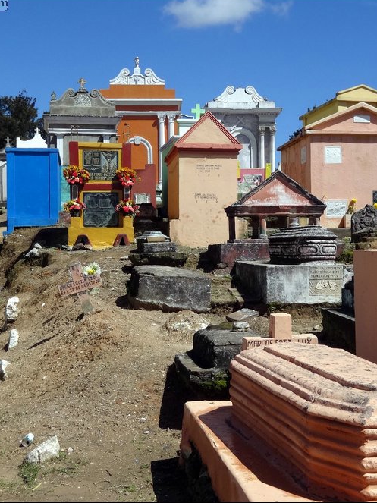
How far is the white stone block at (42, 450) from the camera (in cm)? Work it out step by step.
Opposite edges: (24, 459), (60, 445)
Real span ≈ 25.6 cm
Span in pixels = sqrt((60 - 24)^2 + (459 - 445)^2) = 39 px
Focal length ≈ 610 px
Depth = focal length * real span / span in pixels = 610 * 25.6 / 39 = 400.4 cm
